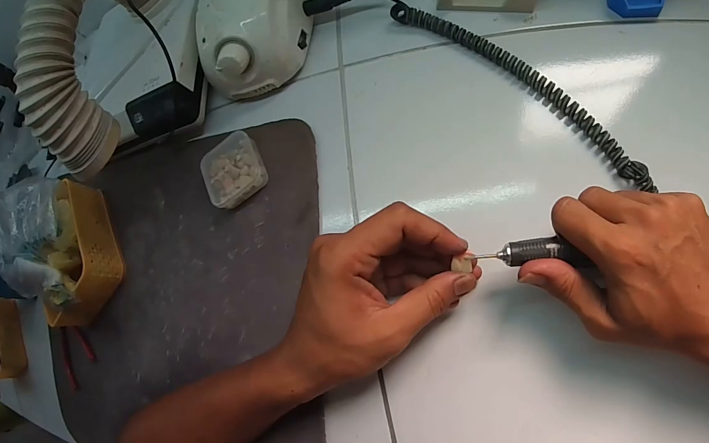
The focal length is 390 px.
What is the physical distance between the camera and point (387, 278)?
267 millimetres

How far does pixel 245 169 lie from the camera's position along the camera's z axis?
33.5 cm

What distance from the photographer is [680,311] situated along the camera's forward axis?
15.9 cm

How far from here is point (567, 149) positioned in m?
0.261

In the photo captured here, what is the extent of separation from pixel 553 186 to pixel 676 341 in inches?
5.88

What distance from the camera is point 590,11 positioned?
26.9 cm

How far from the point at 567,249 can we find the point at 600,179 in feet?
0.269

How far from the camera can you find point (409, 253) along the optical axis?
10.10 inches

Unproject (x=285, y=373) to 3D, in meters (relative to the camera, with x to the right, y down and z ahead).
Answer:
(-0.049, 0.099, 0.241)

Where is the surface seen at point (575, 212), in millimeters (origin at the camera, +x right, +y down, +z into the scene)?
(130, -5, 203)

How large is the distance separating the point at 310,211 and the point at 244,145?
0.090 m

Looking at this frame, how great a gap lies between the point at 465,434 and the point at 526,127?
0.804ft

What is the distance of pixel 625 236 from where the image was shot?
0.174 meters

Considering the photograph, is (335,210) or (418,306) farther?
(335,210)

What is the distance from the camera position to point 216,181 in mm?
339

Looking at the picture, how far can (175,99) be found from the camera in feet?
1.040

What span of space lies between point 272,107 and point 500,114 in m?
0.205

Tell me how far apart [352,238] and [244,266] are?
0.146 metres

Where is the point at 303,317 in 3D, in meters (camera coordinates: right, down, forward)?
(-0.033, 0.060, 0.238)
